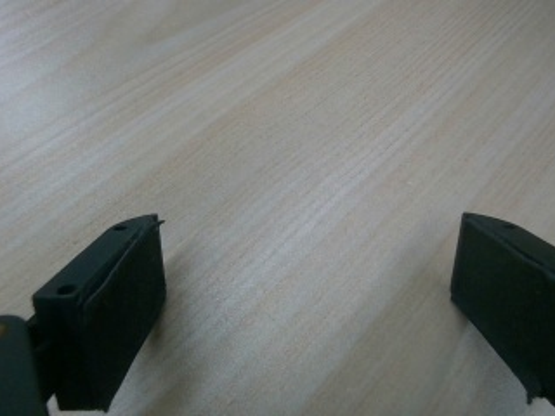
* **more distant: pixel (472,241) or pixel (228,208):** pixel (228,208)
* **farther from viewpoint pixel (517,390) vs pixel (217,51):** pixel (217,51)
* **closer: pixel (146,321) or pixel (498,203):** pixel (146,321)
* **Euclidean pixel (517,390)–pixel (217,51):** 0.149 m
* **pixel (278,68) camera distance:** 0.147 m
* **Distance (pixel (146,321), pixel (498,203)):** 0.108 m
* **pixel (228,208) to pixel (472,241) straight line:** 0.068 m
